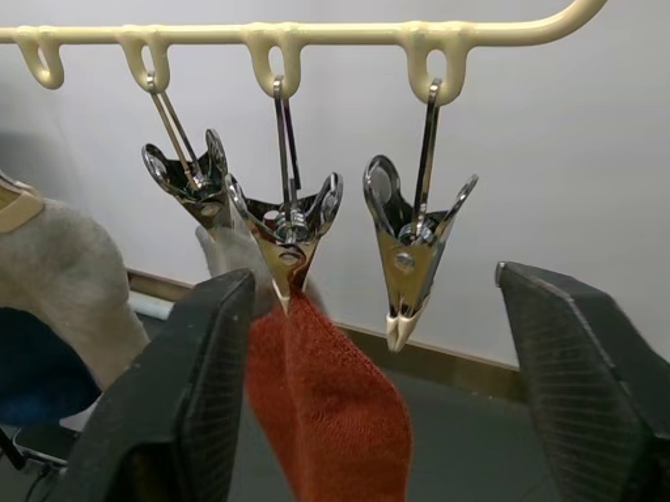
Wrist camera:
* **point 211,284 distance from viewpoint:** 0.095 meters.
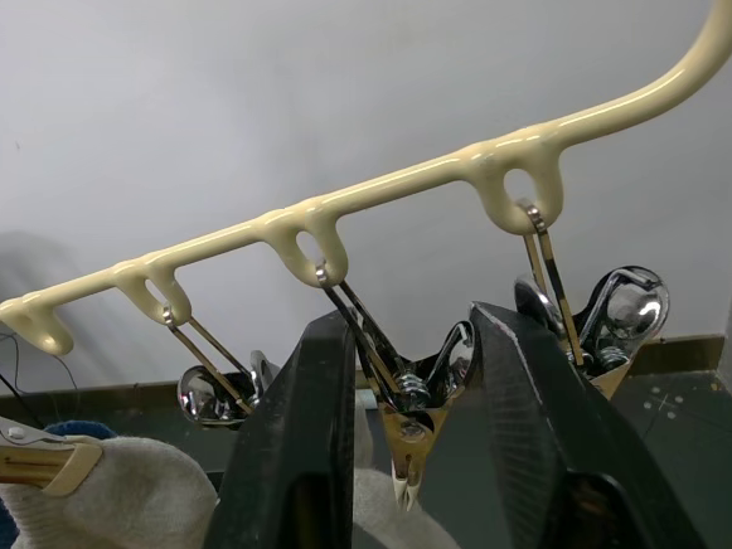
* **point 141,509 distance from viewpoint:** 0.182 meters.
